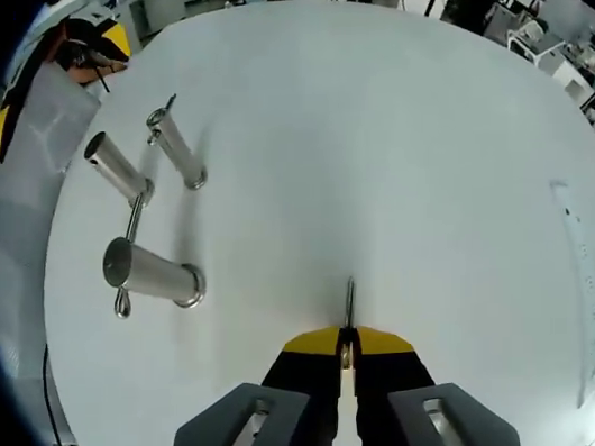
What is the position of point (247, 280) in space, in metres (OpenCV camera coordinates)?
(-0.029, 0.032, 0.131)

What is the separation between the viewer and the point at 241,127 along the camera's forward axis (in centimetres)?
17.4

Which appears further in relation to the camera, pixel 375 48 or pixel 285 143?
pixel 375 48

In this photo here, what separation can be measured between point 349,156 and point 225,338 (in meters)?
0.14

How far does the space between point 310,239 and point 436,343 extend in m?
0.10

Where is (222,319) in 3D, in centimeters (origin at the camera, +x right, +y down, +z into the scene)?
(-4.4, 5.4, 12.2)

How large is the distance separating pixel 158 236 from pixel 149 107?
0.16m

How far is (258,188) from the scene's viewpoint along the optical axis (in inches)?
5.99

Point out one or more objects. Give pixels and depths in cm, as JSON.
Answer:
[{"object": "cotter pin", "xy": [349, 301], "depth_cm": 12.3}]

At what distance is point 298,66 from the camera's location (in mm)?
206

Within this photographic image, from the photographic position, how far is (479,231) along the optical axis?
13.5 cm

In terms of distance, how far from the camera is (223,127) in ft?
0.57

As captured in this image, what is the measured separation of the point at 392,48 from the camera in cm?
22.9

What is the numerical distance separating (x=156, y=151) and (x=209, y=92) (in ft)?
0.25

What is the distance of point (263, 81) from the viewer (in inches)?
7.78

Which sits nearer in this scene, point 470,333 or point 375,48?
point 470,333

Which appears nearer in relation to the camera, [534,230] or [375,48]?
[534,230]

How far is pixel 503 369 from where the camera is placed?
9.5 centimetres
